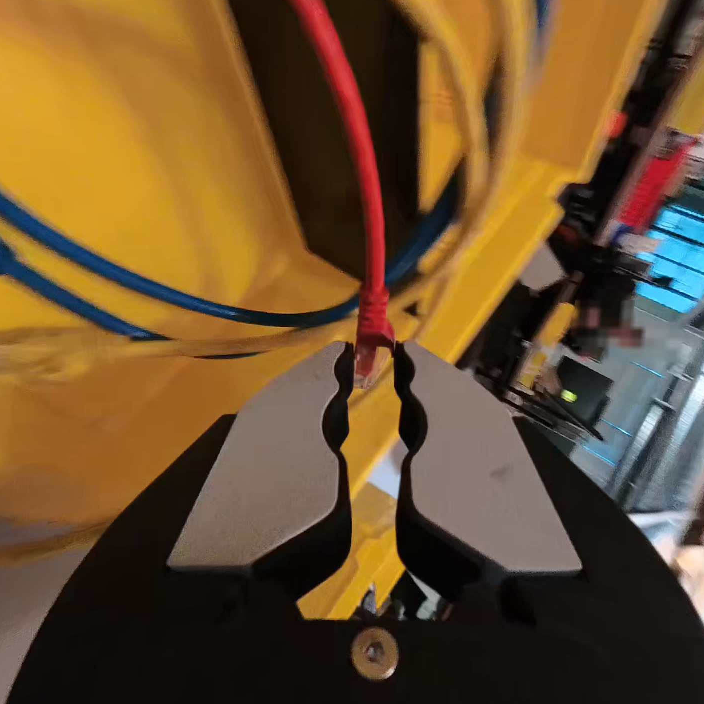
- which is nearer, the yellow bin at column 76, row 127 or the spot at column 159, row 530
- The spot at column 159, row 530
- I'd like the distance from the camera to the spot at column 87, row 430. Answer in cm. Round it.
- About 16 cm
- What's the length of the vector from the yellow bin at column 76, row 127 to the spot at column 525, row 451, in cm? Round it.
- About 15 cm
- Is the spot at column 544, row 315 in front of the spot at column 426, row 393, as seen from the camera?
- Nope
